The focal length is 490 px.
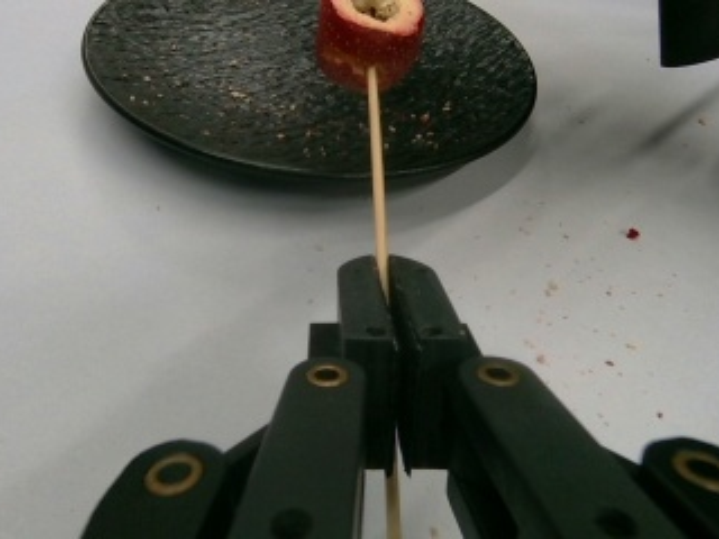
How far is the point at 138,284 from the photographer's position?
15.3 cm

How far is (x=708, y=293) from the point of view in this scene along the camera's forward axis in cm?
18.7

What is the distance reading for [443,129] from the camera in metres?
0.207

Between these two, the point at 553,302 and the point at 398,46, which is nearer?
the point at 398,46

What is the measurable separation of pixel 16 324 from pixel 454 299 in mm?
137

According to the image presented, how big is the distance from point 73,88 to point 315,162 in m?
0.133

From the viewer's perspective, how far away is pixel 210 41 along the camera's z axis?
0.773 ft

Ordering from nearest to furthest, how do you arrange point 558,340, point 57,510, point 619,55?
1. point 57,510
2. point 558,340
3. point 619,55

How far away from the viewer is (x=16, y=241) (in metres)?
0.157

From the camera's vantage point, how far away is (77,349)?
13.5 centimetres

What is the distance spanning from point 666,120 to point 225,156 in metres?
0.238

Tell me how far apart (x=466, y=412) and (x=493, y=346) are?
97 mm

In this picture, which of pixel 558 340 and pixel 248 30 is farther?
pixel 248 30

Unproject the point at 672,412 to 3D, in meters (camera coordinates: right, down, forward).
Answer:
(0.094, 0.043, 0.151)

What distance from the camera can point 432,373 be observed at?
0.075 meters

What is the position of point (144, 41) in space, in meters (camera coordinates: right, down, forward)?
(-0.098, -0.105, 0.217)

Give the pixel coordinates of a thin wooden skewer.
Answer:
(378, 169)

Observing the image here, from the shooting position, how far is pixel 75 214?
168mm
